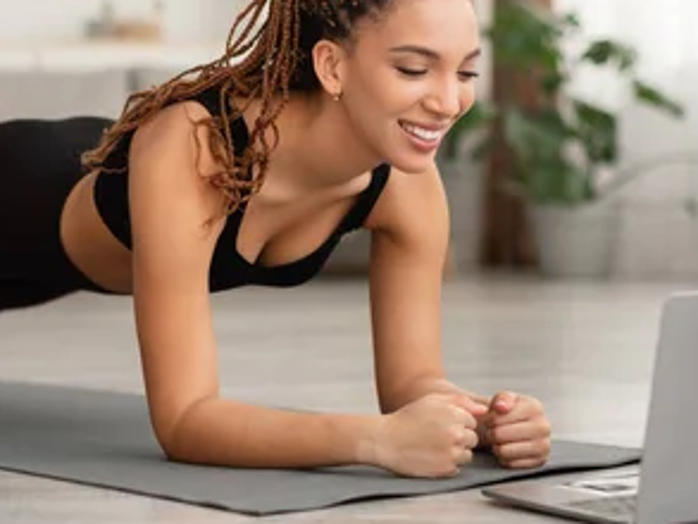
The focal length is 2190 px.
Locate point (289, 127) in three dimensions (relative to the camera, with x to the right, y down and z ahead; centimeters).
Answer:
(-7, -16, 256)

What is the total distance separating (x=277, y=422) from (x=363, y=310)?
3.66 meters

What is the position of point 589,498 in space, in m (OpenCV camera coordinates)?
(0.25, 0.25, 2.34)

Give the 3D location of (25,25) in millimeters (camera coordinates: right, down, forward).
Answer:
(-1257, -919, 8430)

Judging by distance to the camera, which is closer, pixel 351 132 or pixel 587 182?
pixel 351 132

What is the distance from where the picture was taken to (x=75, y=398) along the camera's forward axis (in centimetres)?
357

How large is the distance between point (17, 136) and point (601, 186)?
17.2 feet

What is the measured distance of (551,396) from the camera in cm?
366

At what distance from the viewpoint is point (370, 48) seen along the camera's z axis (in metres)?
2.42

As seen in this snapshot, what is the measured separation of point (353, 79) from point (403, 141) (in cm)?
9

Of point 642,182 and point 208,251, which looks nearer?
point 208,251

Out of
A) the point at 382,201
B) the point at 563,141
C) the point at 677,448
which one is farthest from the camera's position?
the point at 563,141

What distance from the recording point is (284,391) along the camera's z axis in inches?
150

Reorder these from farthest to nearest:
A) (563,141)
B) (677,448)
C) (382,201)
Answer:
(563,141) → (382,201) → (677,448)

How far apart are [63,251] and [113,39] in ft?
17.5

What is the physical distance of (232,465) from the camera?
259cm

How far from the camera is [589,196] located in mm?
7708

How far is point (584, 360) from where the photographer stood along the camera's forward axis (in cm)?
438

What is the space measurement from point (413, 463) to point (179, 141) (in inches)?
17.8

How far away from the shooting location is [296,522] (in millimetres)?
2257

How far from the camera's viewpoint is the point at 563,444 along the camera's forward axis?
2.86m

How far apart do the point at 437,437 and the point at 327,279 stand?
214 inches

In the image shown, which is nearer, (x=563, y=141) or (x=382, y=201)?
(x=382, y=201)
